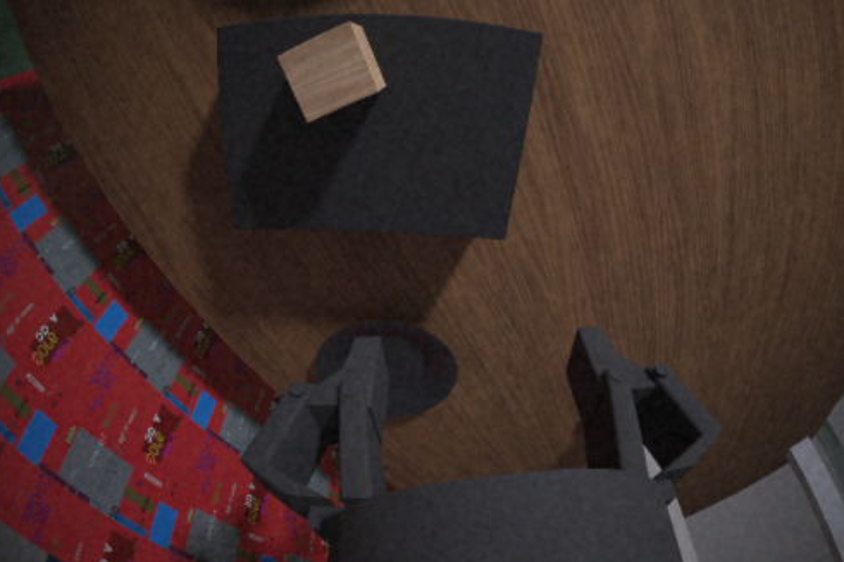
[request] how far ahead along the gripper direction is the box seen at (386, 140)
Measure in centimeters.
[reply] approx. 13.6 cm
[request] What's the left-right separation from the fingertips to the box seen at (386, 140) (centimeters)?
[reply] left 4.3 cm
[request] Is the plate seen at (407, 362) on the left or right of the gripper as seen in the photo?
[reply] left
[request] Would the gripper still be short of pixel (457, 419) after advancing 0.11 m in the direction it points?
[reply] yes
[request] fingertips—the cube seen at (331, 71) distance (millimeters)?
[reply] approx. 142 mm
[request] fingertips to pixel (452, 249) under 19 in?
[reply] yes
